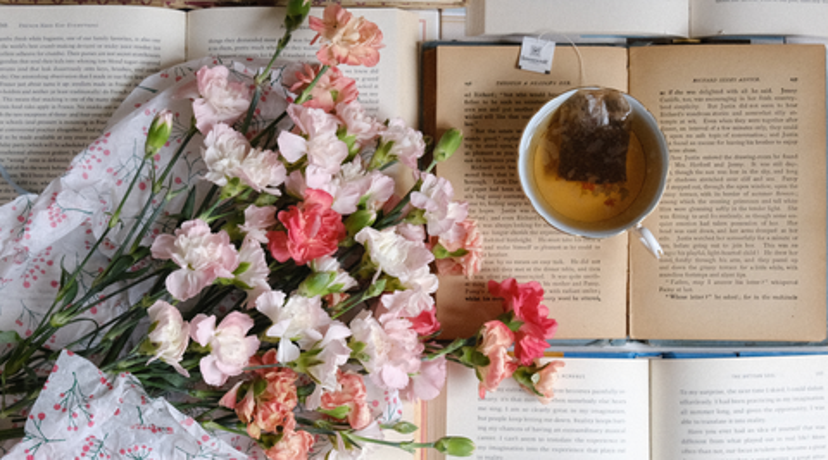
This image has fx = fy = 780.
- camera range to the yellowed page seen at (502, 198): 54.0 cm.
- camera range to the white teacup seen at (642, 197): 51.3 cm.
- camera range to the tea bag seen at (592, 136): 51.1 cm.
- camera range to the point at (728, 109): 54.0 cm.
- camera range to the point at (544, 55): 53.7 cm.
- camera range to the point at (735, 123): 54.1 cm.
